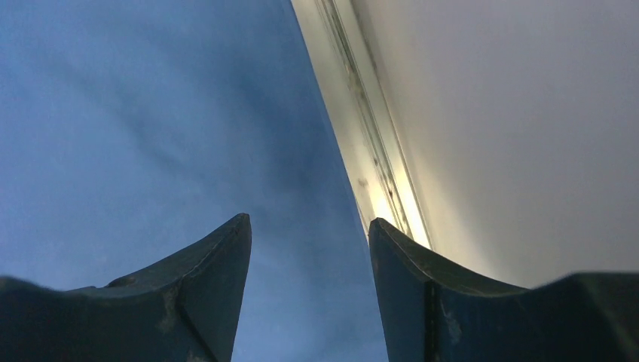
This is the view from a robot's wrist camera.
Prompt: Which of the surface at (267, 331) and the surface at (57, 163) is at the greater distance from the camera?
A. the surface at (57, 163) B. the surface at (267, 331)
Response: B

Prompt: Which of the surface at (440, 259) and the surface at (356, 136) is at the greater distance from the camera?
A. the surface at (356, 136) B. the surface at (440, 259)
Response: A

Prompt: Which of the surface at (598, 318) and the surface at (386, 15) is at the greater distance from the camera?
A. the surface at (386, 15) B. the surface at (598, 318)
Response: A

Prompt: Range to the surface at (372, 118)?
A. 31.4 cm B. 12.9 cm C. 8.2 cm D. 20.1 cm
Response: D

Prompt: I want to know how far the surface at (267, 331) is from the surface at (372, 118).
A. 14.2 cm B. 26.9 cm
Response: A

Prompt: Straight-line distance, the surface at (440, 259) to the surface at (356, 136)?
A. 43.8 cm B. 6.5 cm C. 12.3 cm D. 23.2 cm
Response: C

